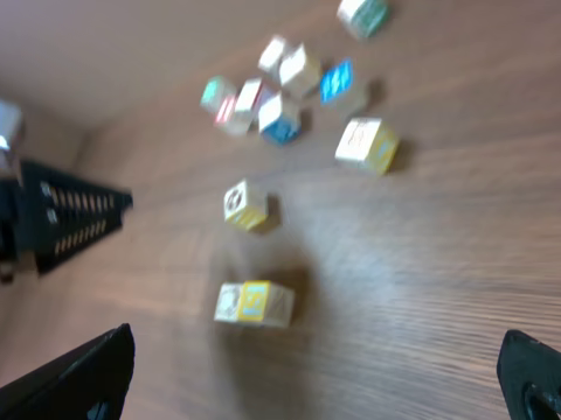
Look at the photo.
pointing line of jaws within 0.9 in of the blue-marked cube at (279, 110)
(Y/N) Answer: N
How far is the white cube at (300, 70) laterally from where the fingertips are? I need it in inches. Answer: left by 0.7 in
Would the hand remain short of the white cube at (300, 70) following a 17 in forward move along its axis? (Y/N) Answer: N
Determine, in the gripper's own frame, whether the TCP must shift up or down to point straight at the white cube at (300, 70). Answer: up
